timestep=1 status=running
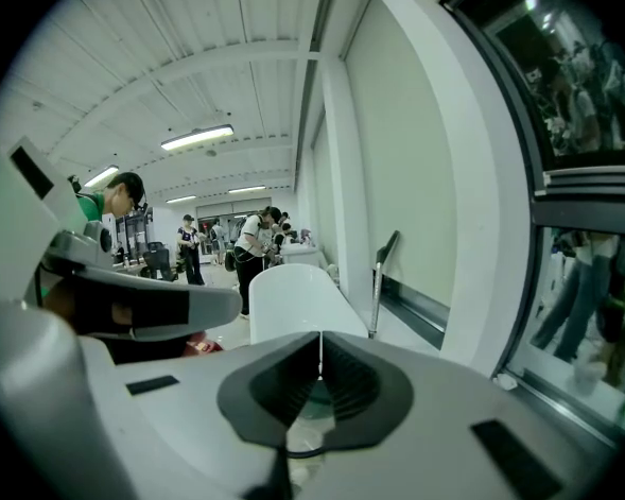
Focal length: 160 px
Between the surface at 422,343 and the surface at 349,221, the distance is 85.3 centimetres.
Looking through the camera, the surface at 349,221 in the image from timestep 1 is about 106.6 centimetres away.
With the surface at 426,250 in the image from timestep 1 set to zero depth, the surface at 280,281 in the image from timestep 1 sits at 91.2 centimetres.
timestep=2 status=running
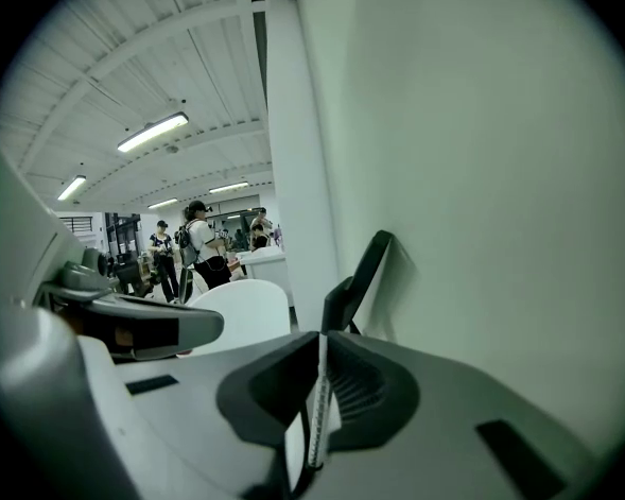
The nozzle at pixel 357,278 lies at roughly 24.0 centimetres from the camera.
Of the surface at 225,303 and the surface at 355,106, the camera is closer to the surface at 355,106.
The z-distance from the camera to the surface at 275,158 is 51.2 centimetres.
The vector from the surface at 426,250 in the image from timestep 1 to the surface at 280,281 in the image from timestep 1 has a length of 122.3 centimetres.
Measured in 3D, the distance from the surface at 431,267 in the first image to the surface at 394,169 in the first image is 50.6 centimetres.
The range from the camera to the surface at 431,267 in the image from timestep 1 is 53.5 centimetres.
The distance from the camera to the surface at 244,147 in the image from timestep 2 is 307.3 centimetres.
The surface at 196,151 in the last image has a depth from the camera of 267.8 centimetres.
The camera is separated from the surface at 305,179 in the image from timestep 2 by 52.7 centimetres.
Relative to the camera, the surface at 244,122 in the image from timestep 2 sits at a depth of 223.1 centimetres.
